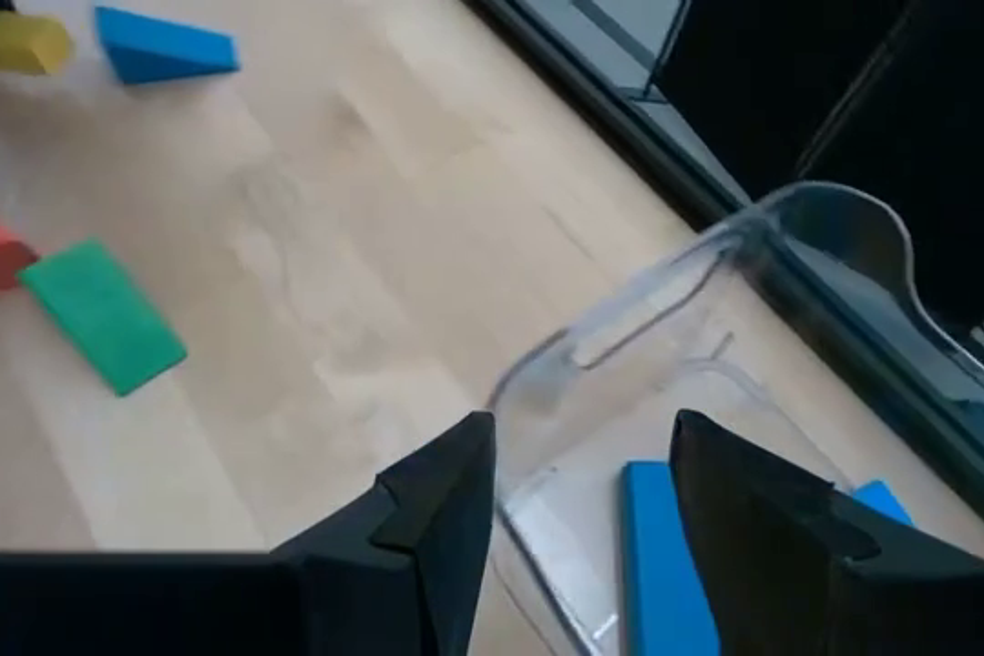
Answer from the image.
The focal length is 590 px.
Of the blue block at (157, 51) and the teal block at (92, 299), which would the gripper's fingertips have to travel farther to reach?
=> The blue block
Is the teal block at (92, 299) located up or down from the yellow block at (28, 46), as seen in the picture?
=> Down
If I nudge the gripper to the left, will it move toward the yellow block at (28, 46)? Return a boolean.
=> True
